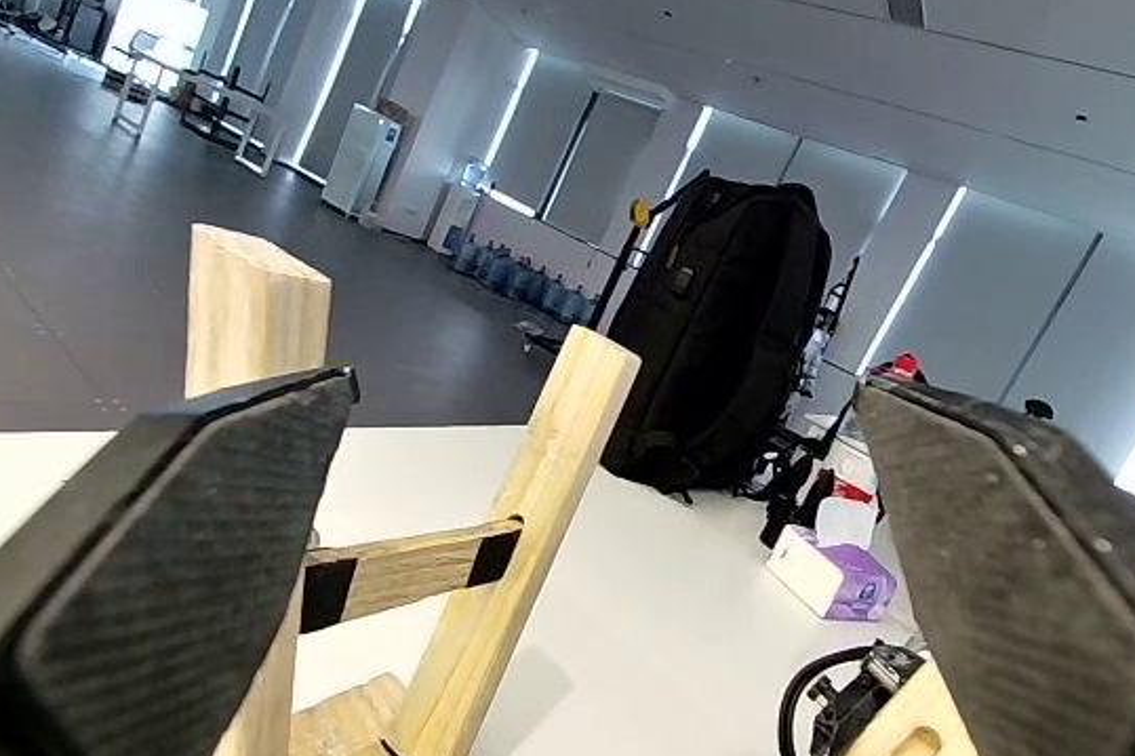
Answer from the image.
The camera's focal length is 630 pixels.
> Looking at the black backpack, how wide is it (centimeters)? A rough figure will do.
25 cm.
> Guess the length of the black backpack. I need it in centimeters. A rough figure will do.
43 cm.
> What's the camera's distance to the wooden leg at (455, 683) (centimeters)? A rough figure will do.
28 cm.
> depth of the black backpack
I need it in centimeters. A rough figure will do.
84 cm.
